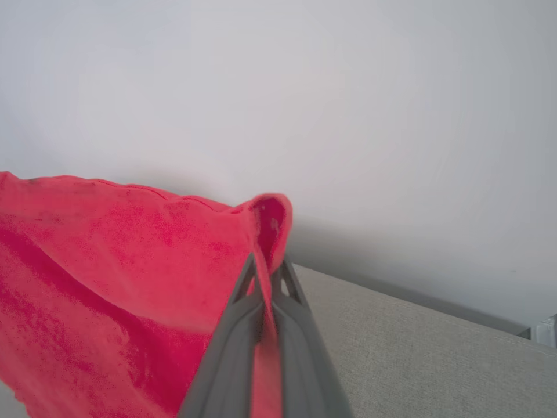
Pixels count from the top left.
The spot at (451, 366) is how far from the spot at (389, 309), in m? 0.087 m
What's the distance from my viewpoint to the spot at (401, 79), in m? 0.271 m
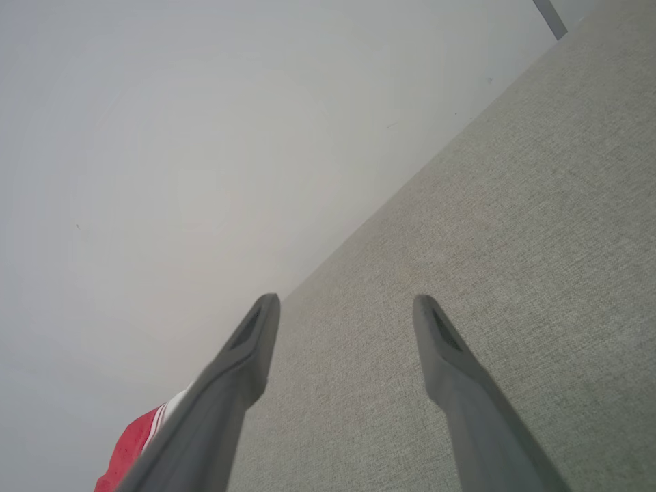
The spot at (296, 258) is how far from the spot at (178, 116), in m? 0.317 m
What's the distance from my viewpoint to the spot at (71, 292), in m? 0.706 m
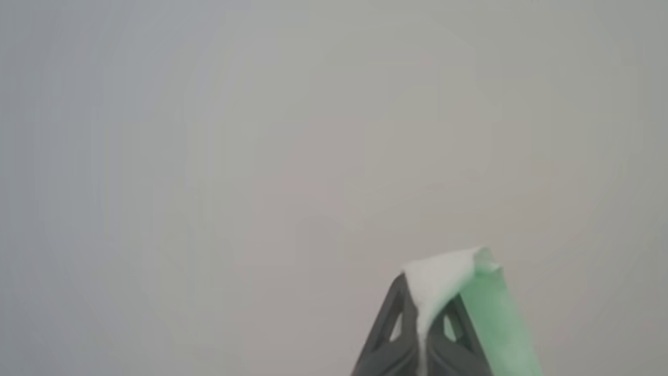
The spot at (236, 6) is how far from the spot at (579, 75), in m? 0.288 m
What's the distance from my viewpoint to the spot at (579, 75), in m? 0.312 m
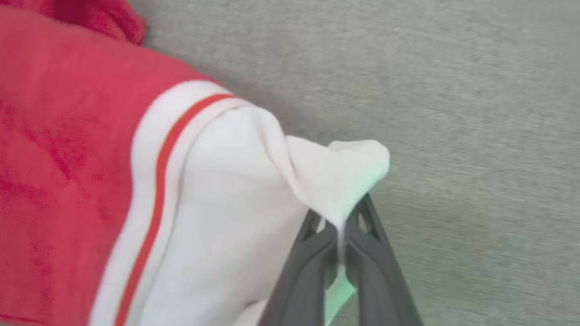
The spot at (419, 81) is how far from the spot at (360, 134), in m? 0.046 m
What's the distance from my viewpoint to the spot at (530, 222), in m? 0.148 m
